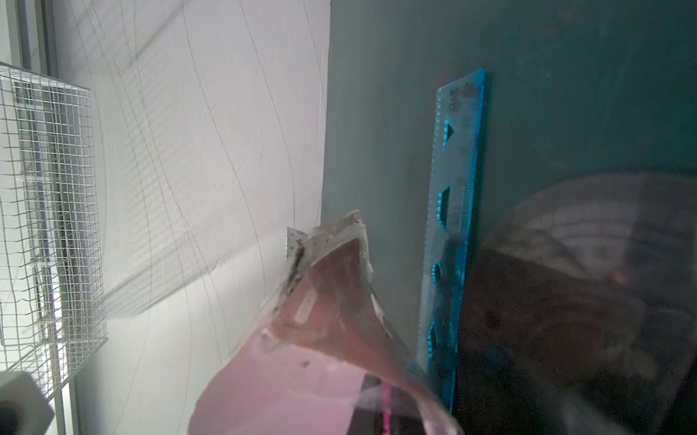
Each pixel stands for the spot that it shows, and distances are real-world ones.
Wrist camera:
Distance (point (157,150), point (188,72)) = 12 cm
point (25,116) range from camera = 43 cm
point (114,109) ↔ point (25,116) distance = 9 cm
